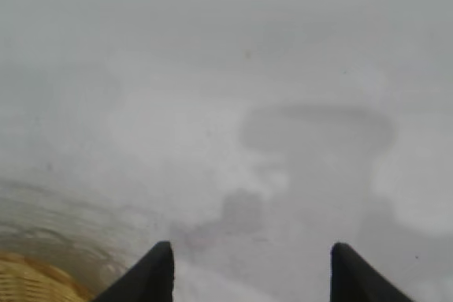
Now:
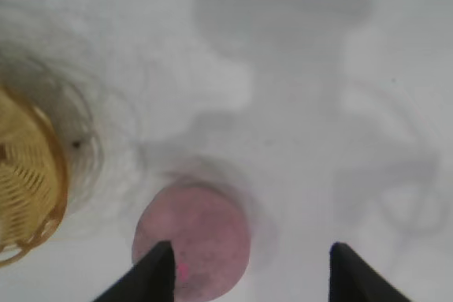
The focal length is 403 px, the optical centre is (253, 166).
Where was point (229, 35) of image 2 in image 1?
[265, 227]
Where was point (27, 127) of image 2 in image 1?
out of view
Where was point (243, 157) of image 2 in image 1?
out of view
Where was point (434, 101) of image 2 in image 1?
out of view
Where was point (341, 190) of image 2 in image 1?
out of view
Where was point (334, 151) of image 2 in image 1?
out of view
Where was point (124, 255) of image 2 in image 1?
out of view
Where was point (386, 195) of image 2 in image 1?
out of view
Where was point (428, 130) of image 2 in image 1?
out of view
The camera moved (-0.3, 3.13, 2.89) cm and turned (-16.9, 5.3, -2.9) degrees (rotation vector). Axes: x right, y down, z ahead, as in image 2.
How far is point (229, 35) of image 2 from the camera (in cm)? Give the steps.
Same point in image 1: (265, 227)
Lens distortion: small
Corrected for the turn = (265, 227) rotated by (16.9, -5.3, 2.9) degrees = (227, 107)
Shift in y = 107 - 35 = 72 px
Pixels from centre = 107 - 166 = -59 px
Depth = (focal length × move down - pixels from centre × move ahead) / shift = (403 × 3.13 - (-59) × 2.89) / 72 = (1261.39 - (-170.51)) / 72 = 1431.9 / 72 = 19.9 cm
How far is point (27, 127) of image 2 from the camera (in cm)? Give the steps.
Same point in image 1: out of view, so can't triangulate
Estimated depth ≈ 20.3 cm
